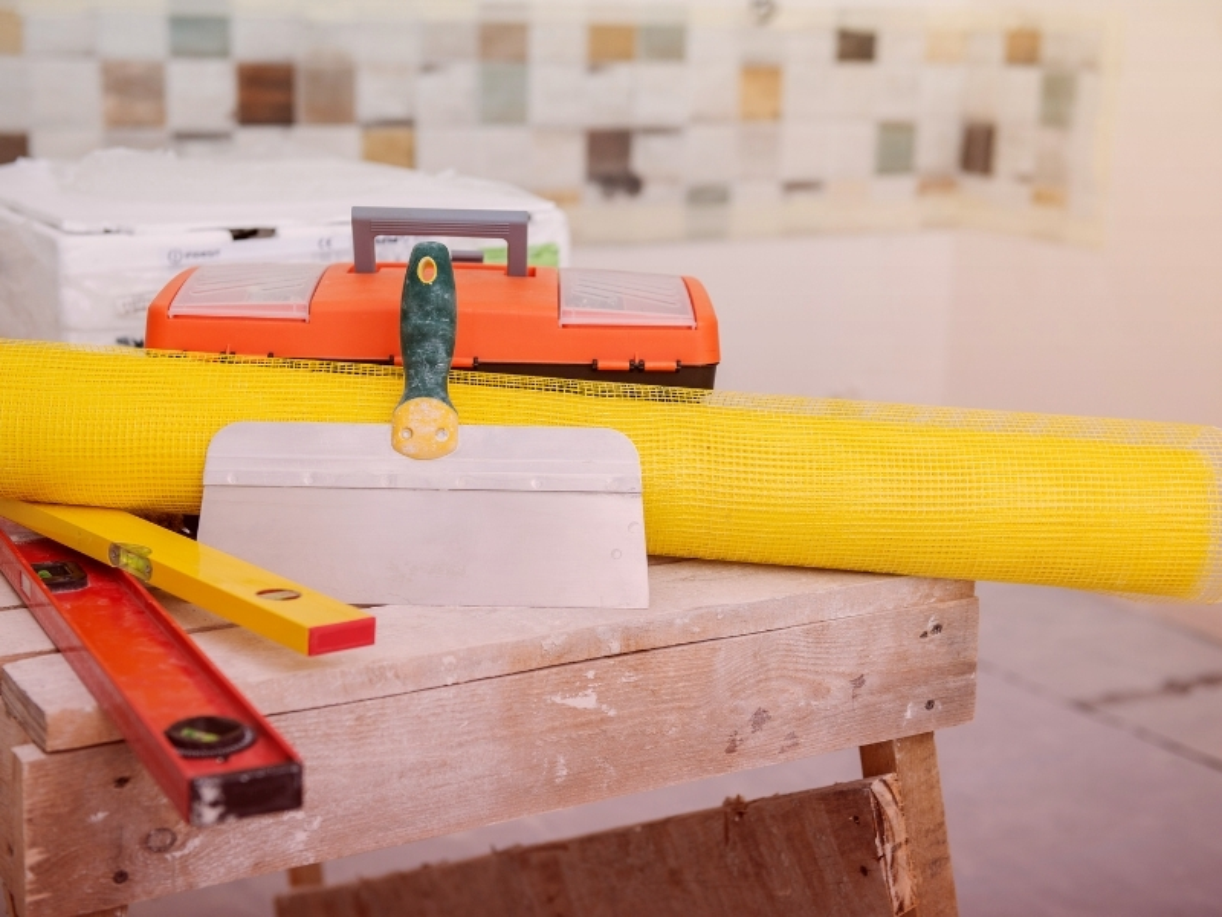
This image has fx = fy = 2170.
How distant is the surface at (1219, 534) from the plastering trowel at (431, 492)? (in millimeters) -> 503 mm
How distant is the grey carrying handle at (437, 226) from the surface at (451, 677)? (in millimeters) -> 353 mm
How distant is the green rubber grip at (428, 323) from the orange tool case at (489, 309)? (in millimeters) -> 74 mm
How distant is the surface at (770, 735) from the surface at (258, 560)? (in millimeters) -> 336 mm
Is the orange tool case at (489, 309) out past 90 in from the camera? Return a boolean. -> false
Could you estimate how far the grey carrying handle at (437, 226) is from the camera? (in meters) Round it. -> 1.47 m
